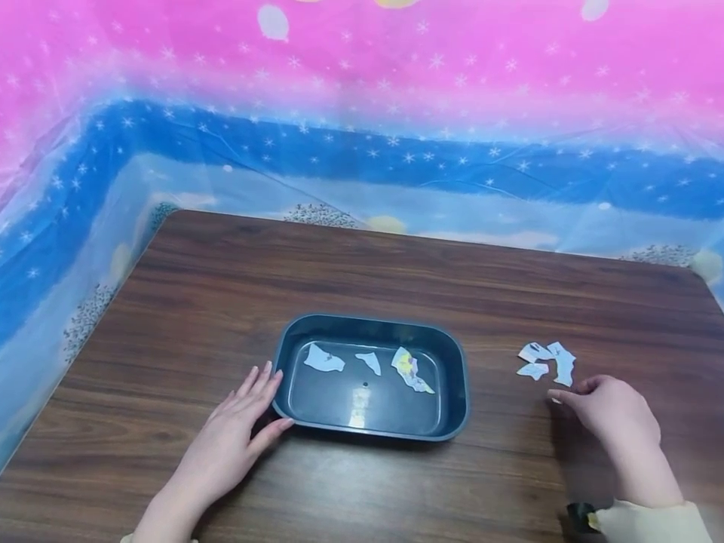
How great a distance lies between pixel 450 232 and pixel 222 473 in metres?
0.562

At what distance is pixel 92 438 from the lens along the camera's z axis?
1.445 feet

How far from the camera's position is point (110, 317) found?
0.549m

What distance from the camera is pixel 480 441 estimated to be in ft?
1.656

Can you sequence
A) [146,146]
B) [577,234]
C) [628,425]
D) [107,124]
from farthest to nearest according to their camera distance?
1. [577,234]
2. [146,146]
3. [107,124]
4. [628,425]

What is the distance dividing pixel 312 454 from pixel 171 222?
0.515 m

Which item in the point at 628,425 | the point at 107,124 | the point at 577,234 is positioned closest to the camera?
the point at 628,425

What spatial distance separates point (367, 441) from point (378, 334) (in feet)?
0.542

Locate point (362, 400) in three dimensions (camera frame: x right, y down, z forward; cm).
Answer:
(0.0, 19.3, 50.7)

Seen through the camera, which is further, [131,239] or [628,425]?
[131,239]

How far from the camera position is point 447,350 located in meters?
0.562

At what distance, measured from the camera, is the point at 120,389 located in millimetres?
482

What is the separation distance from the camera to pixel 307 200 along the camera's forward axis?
2.219 ft

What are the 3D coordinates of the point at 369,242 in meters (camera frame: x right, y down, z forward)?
(0.014, -0.060, 0.712)

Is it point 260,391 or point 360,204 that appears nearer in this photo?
point 260,391

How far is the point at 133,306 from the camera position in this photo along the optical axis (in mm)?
565

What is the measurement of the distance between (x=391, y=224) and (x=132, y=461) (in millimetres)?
558

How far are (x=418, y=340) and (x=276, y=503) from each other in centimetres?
29.8

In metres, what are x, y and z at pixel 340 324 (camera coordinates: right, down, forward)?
(-0.033, 0.089, 0.572)

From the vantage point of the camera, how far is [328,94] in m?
0.510

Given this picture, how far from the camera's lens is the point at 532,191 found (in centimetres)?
63.6

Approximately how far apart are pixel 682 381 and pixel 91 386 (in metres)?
0.831
